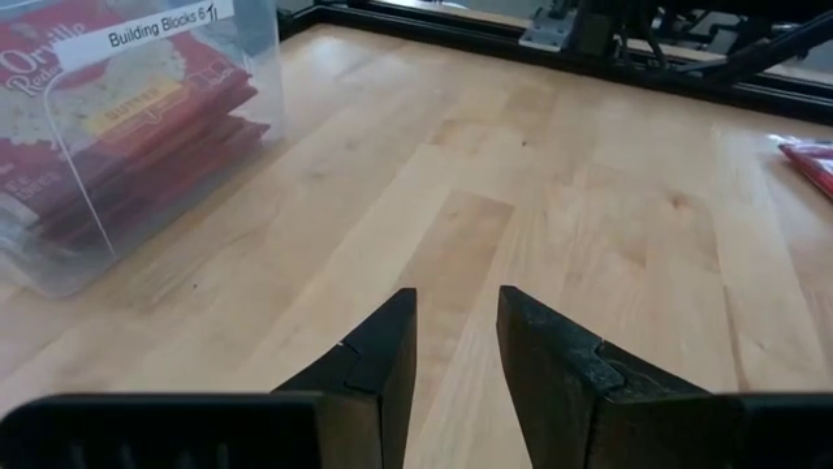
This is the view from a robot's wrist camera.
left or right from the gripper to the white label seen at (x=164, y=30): left
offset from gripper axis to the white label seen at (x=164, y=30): left by 14.9 centimetres, up by 8.4 centimetres
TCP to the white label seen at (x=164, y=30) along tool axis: 15.3 centimetres
